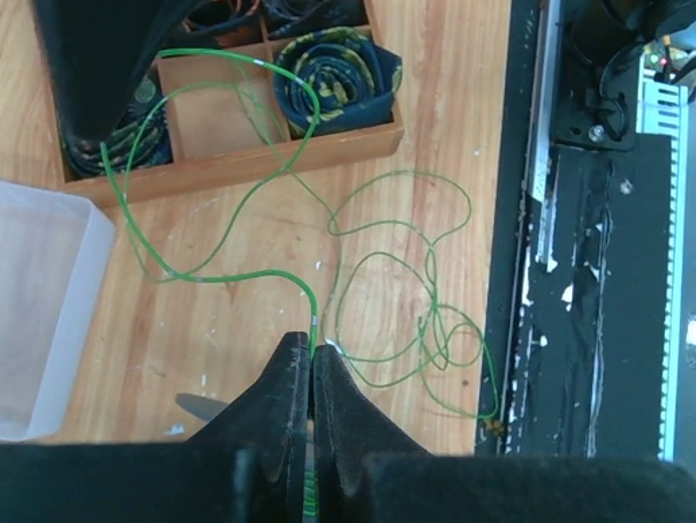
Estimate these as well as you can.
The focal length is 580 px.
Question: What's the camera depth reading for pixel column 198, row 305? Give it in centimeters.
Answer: roughly 44.8 cm

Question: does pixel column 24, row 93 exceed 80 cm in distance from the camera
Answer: no

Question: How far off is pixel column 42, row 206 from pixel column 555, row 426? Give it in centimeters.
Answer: roughly 43.3 cm

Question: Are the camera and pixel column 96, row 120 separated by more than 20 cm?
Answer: no

